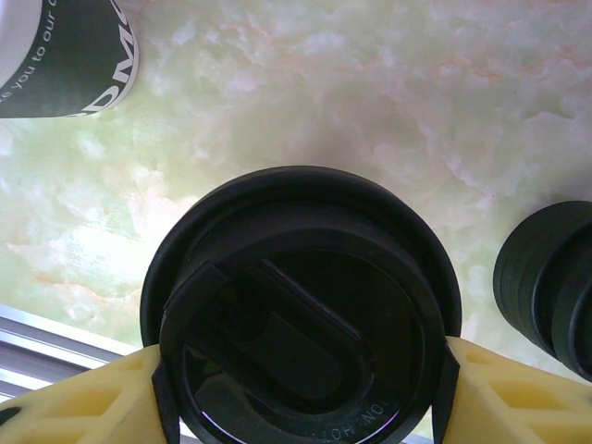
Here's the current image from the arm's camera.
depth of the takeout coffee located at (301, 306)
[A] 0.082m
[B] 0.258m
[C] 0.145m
A
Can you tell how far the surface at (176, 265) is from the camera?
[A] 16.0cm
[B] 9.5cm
B
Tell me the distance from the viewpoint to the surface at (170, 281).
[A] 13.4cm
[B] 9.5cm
B
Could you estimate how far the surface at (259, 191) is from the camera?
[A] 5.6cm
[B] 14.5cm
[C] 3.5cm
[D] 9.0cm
D
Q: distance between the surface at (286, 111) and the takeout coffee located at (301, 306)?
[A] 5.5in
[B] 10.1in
A
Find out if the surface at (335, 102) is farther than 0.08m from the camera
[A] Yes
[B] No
A
